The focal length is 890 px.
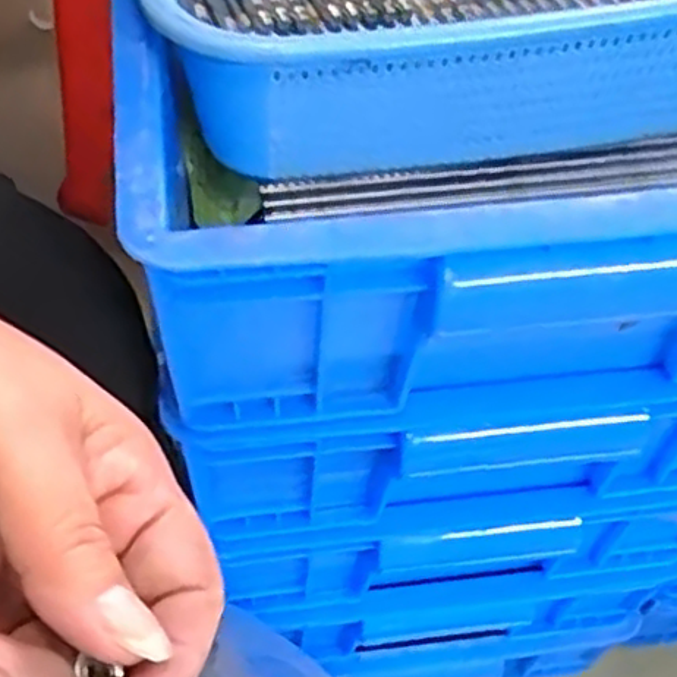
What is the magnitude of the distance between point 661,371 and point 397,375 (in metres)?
0.114

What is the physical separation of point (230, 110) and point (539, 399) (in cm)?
17.4

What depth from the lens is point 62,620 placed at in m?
0.183

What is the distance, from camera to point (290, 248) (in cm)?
27.1

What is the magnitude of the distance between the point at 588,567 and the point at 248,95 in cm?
36.7

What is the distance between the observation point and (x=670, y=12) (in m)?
0.319

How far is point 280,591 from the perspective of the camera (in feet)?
1.659

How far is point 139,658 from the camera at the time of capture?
18.4 cm

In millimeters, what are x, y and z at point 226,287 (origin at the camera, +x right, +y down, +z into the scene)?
(-36, -15, 283)

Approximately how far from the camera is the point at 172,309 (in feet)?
0.957

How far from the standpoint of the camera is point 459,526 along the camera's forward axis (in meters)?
0.463

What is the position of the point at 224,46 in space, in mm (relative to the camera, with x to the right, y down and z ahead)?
(-37, -92, 290)

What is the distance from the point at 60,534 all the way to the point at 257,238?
11.5 centimetres

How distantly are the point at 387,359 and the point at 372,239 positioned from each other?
7.7 centimetres

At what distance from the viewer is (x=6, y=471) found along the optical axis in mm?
187

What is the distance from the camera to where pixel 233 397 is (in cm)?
34.3

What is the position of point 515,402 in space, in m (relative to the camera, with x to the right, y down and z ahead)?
(0.074, 0.028, 0.381)
